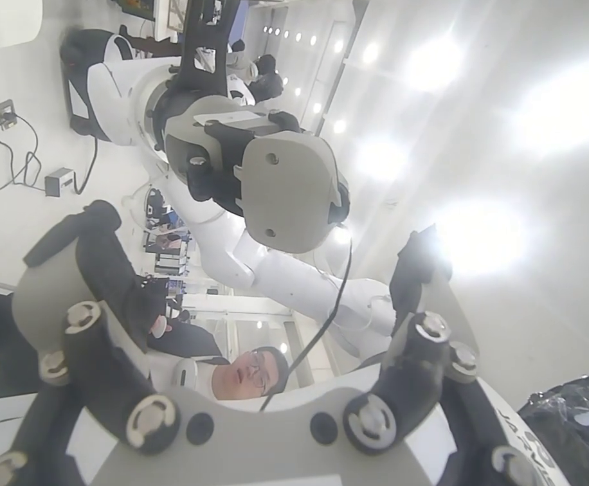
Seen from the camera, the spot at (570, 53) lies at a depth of 145.3 inches.
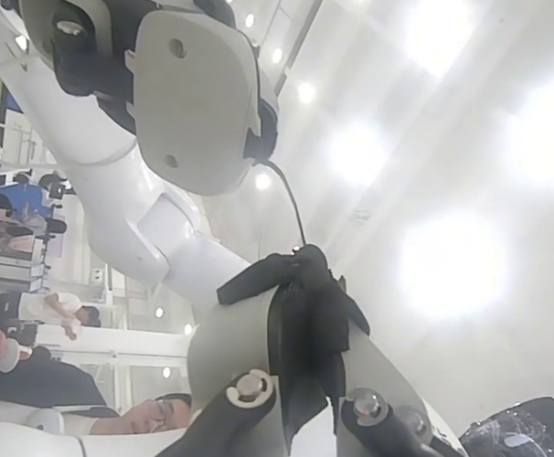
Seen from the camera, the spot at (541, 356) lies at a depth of 165.2 inches.
